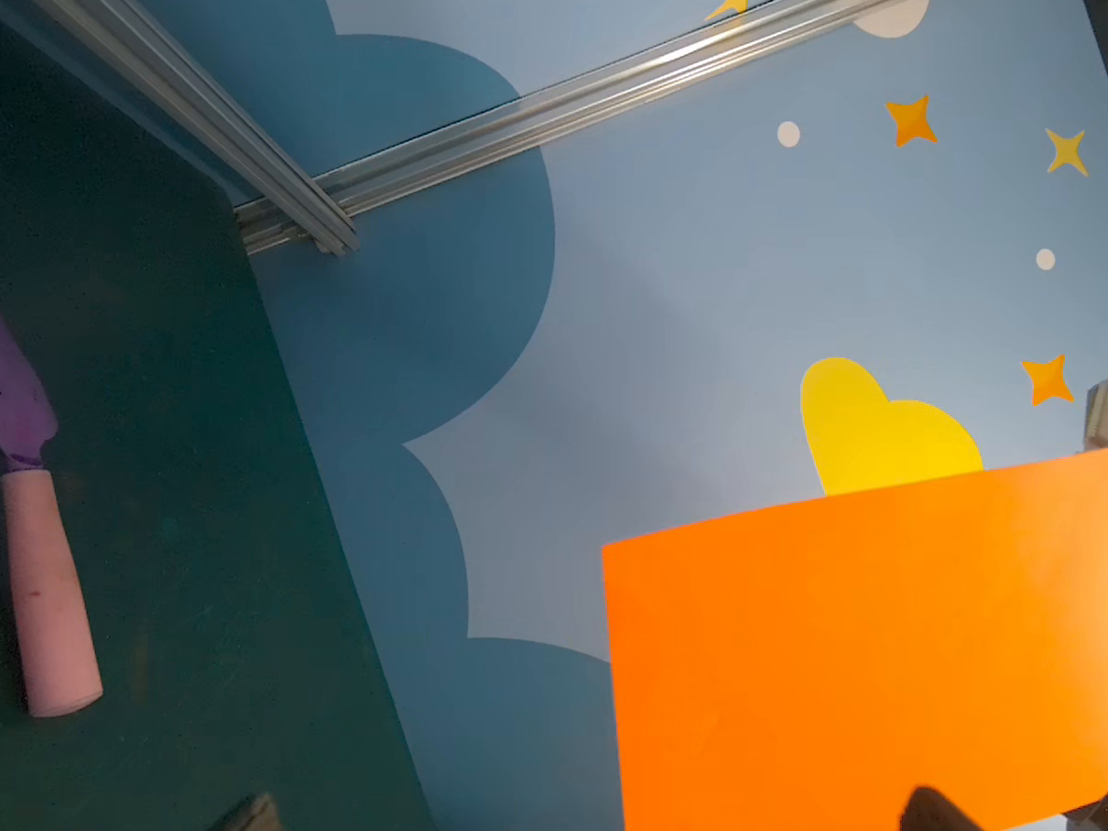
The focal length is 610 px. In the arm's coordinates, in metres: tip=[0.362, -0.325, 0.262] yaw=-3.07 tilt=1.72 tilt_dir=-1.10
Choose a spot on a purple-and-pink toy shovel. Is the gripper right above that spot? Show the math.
Purple-and-pink toy shovel: at (49, 590)
Spot straight below the gripper: left of the image
Gap right in the image ≈ -0.073 m, ignoring height (the point only appears right of the landing spot because of the viewpoint)
Gap up in the image ≈ 0.172 m
Image right, in the arm's axes = (cos(yaw), sin(yaw)) = (cos(-3.07), sin(-3.07)) = (-0.997, -0.072)
Image up, in the arm's axes = (-sin(yaw), cos(yaw)) = (0.072, -0.997)
Move = gap right × image right + gap up × image up = -0.073 × (-0.997, -0.072) + 0.172 × (0.072, -0.997) = (0.085, -0.166) m
Target = tip + move = (0.362, -0.325) + (0.085, -0.166) = (0.447, -0.491) m
Distance to move = √(0.085² + (-0.166)²) = 0.186 m
Lined up (within 0.02 m)? 0.186 ≥ 0.02, so no
